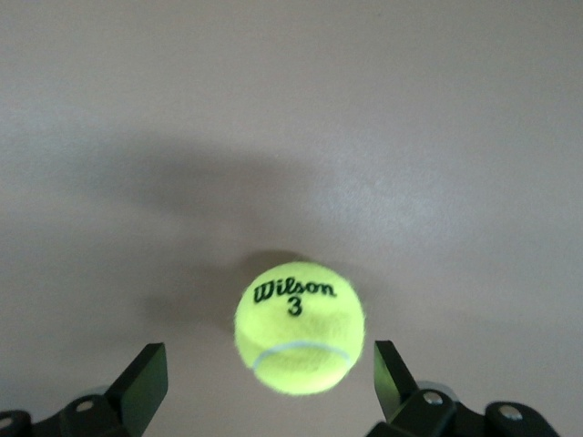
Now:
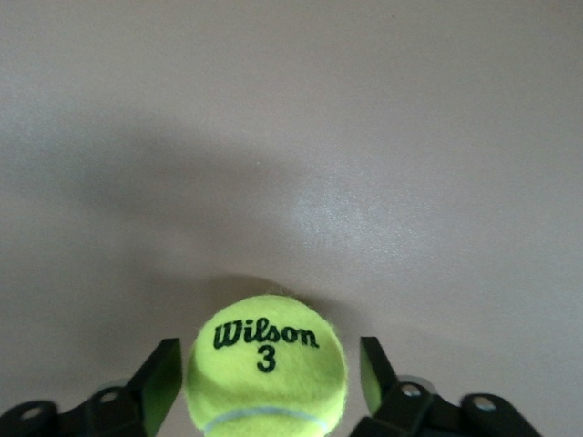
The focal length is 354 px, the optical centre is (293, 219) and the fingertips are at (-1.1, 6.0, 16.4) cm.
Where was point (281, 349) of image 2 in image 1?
[306, 298]
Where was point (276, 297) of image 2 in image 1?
[300, 262]
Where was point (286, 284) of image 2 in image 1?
[310, 254]
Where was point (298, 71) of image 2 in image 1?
[301, 74]
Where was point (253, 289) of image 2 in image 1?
[283, 260]
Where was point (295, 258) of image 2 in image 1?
[316, 232]
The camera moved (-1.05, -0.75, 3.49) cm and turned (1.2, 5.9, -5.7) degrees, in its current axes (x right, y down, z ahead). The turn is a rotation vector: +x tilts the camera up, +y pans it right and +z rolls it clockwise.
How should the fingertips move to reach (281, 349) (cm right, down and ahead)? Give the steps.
Match in image 1: (306, 298)
Lens distortion: small
Corrected for the turn = (306, 298) rotated by (-1.2, -5.9, 5.7) degrees = (261, 305)
Parallax in y = 305 - 349 = -44 px
Pixels from centre = 305 - 219 = 86 px
Depth = (focal length * move down - pixels from centre * move ahead) / parallax = (354 * (-0.75) - 86 * 3.49) / (-44) = (-265.5 - 300.14) / (-44) = -565.64 / (-44) = 12.9 cm
Right of the camera = (x - centre x) * depth / focal length = (281 - 293) * 12.9 / 354 = -0.4 cm
Down from the camera = (y - centre y) * depth / focal length = (349 - 219) * 12.9 / 354 = 4.7 cm
Offset = (right, down, depth) - fingertips = (-0.4, 4.7, 12.9) - (-1.1, 6.0, 16.4) = (0.7, -1.3, -3.5) cm
Between the fingers? maybe
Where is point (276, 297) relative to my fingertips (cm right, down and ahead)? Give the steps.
Match in image 1: (300, 262)
Lens distortion: small
Corrected for the turn = (300, 262) rotated by (-1.2, -5.9, 5.7) degrees = (259, 268)
Parallax in y = 268 - 297 = -29 px
Pixels from centre = 268 - 219 = 49 px
Depth = (focal length * move down - pixels from centre * move ahead) / parallax = (354 * (-0.75) - 49 * 3.49) / (-29) = (-265.5 - 171.01) / (-29) = -436.51 / (-29) = 15.1 cm
Right of the camera = (x - centre x) * depth / focal length = (276 - 293) * 15.1 / 354 = -0.7 cm
Down from the camera = (y - centre y) * depth / focal length = (297 - 219) * 15.1 / 354 = 3.3 cm
Offset = (right, down, depth) - fingertips = (-0.7, 3.3, 15.1) - (-1.1, 6.0, 16.4) = (0.4, -2.7, -1.3) cm
Between the fingers? no
